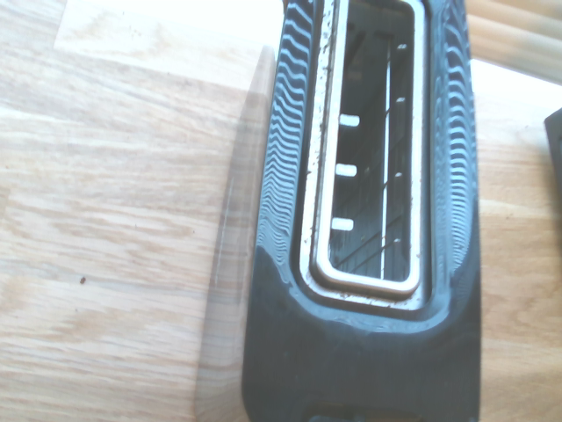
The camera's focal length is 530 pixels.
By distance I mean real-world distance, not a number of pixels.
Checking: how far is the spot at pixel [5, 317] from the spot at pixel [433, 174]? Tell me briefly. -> ~234mm
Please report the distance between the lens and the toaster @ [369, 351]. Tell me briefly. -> It's 169mm away.
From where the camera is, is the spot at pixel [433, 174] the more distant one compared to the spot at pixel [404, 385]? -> Yes.
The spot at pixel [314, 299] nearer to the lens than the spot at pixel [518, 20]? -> Yes.
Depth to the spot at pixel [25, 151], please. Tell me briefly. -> Somewhere near 317mm.
